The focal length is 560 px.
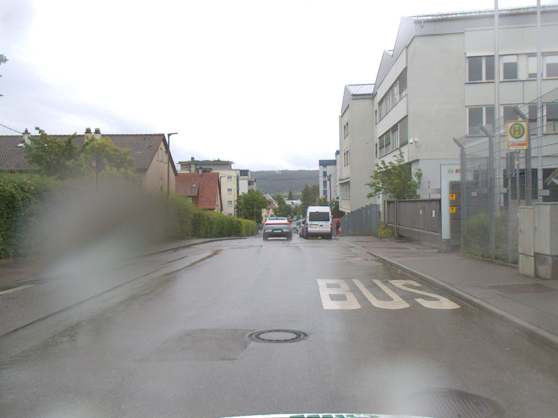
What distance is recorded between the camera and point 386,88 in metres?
50.9

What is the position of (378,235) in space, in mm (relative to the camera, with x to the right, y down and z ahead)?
(6409, 1619, 35833)

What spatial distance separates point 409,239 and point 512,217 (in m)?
16.7

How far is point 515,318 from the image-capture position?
7.43m

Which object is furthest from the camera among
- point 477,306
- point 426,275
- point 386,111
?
point 386,111

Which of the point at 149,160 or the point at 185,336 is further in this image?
the point at 149,160

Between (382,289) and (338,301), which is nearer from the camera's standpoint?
(338,301)

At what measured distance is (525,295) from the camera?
9.24m

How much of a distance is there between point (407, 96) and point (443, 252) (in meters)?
22.5

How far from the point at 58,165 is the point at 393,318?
2189 cm

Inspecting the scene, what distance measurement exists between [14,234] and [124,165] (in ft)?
50.6

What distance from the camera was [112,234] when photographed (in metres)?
23.5

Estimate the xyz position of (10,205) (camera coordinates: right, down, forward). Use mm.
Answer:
(-7208, -84, 15474)

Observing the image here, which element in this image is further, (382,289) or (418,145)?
(418,145)

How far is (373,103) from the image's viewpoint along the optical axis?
203ft

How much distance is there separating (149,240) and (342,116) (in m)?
49.3

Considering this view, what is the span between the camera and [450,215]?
2078 centimetres

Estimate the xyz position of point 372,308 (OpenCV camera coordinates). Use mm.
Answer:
(1484, 1499, 8869)

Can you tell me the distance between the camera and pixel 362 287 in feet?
38.0

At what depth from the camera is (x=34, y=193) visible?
53.9 feet

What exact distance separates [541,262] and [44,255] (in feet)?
45.8

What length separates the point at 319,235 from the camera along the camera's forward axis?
40.8 metres

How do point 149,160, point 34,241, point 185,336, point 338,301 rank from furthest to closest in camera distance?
1. point 149,160
2. point 34,241
3. point 338,301
4. point 185,336
